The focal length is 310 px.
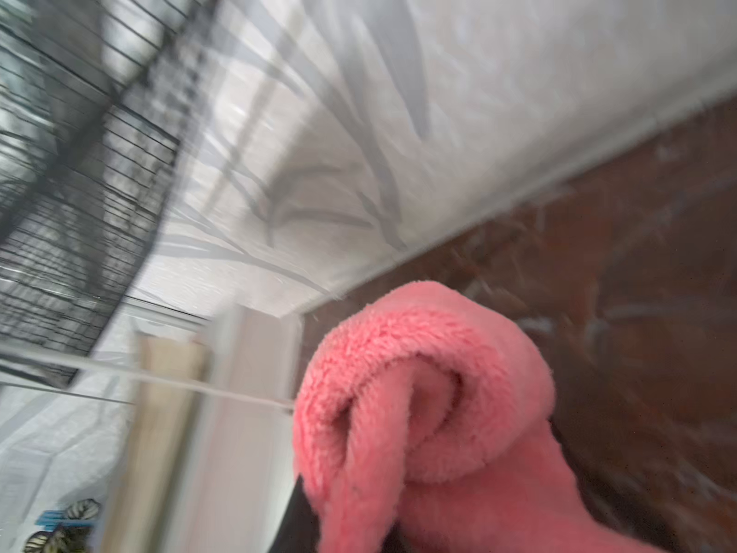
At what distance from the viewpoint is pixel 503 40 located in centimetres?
22.9

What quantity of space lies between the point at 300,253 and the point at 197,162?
0.20 metres

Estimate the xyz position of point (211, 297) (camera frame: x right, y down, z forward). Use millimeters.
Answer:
(-360, 44, 673)

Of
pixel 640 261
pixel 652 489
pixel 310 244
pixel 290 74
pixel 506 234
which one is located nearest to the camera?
pixel 652 489

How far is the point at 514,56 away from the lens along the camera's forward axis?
0.780 ft

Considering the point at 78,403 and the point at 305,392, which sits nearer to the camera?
the point at 305,392

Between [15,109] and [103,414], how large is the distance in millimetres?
627

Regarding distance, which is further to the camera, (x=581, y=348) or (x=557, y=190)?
(x=557, y=190)

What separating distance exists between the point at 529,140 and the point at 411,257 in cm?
16.5

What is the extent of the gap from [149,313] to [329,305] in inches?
19.97

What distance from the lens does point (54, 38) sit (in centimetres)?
20.4

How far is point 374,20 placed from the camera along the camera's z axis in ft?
0.73

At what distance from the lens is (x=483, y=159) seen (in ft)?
1.03

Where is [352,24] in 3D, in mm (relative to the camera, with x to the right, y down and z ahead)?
(-13, -168, 224)

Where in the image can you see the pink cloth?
(432,407)

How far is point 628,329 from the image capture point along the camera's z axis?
21.1 cm

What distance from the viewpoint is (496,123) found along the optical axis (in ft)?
0.93

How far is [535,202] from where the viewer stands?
28.8cm
